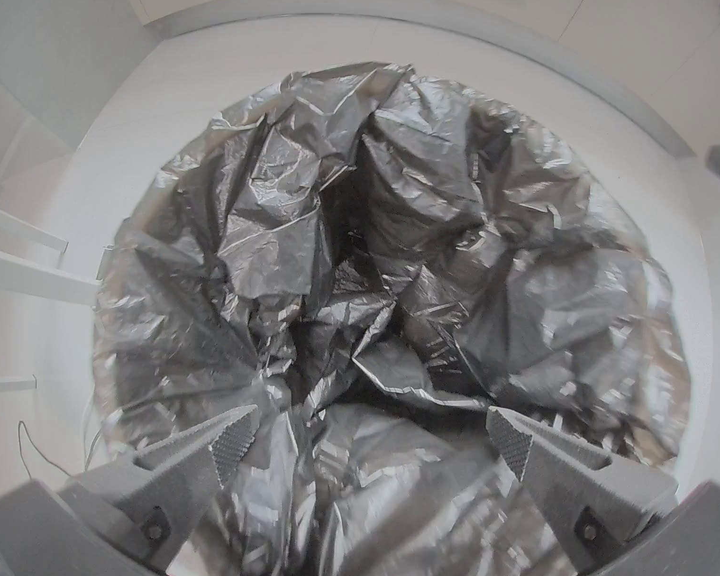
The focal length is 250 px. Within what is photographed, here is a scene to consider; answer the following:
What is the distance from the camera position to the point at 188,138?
371 millimetres

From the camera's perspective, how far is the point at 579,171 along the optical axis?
8.1 cm

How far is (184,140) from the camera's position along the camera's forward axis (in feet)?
1.212

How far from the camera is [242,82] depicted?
401mm

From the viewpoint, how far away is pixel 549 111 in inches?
16.18

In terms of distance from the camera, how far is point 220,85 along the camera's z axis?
40.1cm

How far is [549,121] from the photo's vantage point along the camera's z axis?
0.402 meters

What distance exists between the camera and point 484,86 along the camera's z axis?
0.412 metres

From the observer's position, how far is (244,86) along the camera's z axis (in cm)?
39.8
